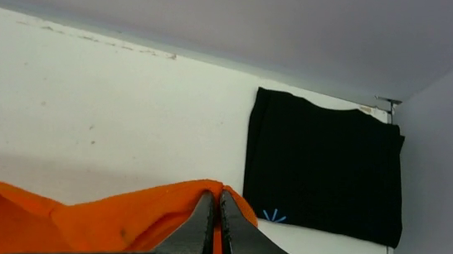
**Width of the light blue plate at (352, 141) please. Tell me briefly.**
No light blue plate in view, so I can't say.

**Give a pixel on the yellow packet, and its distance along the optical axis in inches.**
I can't spot any yellow packet.

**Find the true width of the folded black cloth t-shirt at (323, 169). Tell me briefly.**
Around 11.2 inches, I'd say.

